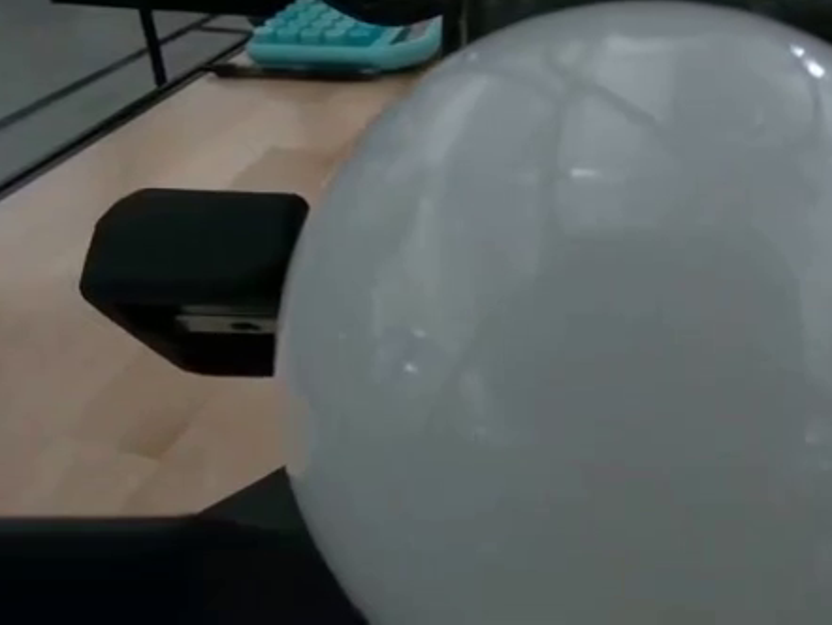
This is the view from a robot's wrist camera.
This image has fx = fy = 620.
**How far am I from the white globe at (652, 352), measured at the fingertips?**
around 0.058 metres

